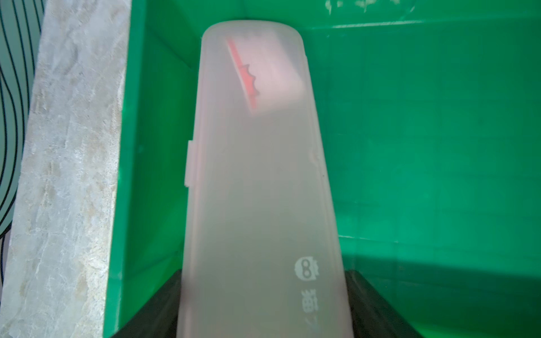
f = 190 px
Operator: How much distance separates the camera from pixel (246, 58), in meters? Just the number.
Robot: 0.117
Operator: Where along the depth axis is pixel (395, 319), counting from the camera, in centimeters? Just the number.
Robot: 6.3
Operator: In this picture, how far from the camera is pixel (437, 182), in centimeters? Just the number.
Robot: 13.6
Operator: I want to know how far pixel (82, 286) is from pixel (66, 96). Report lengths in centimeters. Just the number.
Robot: 18.9
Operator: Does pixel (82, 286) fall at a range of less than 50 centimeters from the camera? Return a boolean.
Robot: true
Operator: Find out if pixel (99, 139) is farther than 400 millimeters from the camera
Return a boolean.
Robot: false
